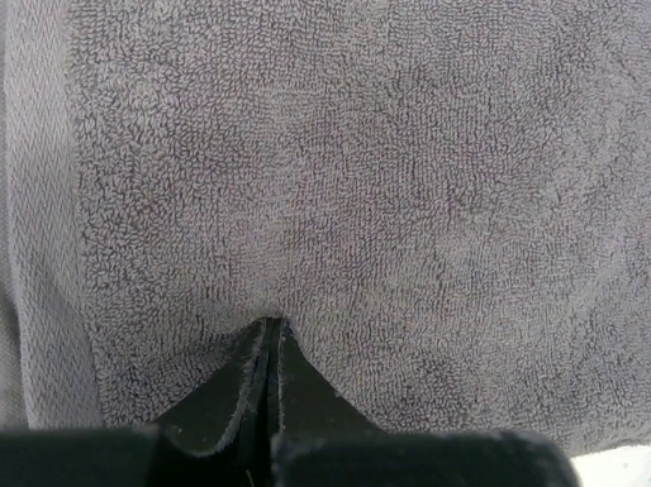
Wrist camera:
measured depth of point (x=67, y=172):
4.9 in
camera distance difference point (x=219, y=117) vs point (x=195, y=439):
2.8 in
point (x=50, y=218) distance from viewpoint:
4.9 in
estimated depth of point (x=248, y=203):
5.6 in
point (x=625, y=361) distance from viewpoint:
7.6 in
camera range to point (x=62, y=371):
4.9 in
